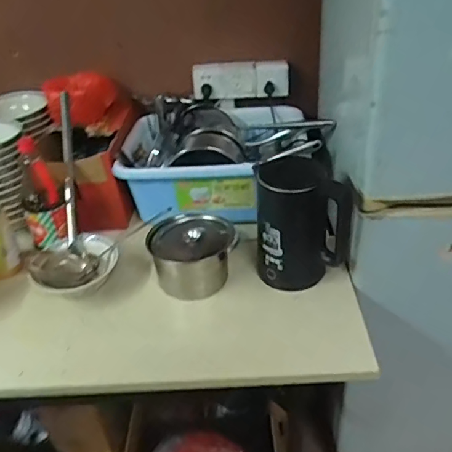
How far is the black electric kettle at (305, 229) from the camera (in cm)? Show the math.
Opposite edges: (302, 156), (302, 290)
True size: about 27.3 cm
Apparent size = 290 - 156 = 134 px
Focal length: about 480 px
Depth = focal length * true size / apparent size = 480 * 27.3 / 134 = 97.8 cm
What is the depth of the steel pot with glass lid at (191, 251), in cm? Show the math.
Opposite edges: (145, 241), (237, 241)
True size: about 19.9 cm
Apparent size = 237 - 145 = 92 px
Depth = focal length * true size / apparent size = 480 * 19.9 / 92 = 103.8 cm
